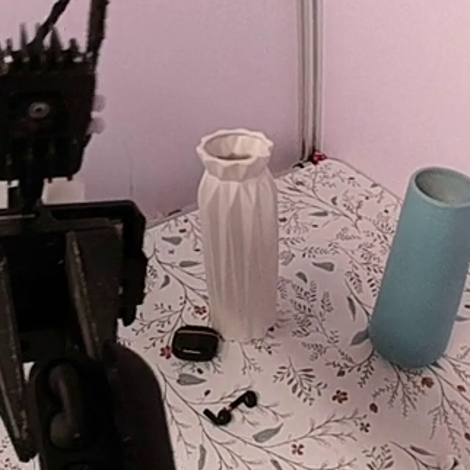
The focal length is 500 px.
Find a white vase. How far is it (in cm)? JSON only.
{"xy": [238, 184], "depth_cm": 44.6}
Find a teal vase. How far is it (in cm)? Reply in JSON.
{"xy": [437, 231], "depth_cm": 39.9}
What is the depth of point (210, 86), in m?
0.758
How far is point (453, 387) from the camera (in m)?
0.478
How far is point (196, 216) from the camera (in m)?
0.780
